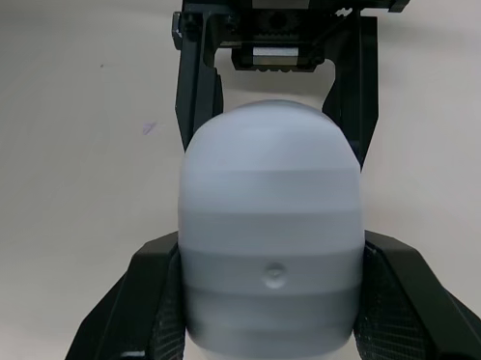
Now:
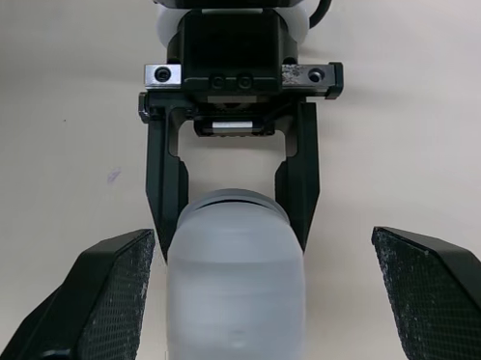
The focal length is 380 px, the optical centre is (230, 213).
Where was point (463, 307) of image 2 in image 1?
on the gripper
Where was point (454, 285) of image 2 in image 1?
on the gripper
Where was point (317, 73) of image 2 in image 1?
out of view
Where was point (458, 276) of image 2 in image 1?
on the gripper
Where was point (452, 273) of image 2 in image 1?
on the gripper
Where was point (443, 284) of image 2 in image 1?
on the gripper
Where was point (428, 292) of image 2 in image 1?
on the gripper
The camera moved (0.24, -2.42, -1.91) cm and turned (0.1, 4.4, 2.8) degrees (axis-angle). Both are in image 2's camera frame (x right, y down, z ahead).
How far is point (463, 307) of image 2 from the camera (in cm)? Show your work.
In image 1: it moves with the camera, so can't triangulate
Depth by eye: about 6.6 cm
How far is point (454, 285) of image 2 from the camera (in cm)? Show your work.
In image 1: it moves with the camera, so can't triangulate
Depth by eye: about 6.8 cm
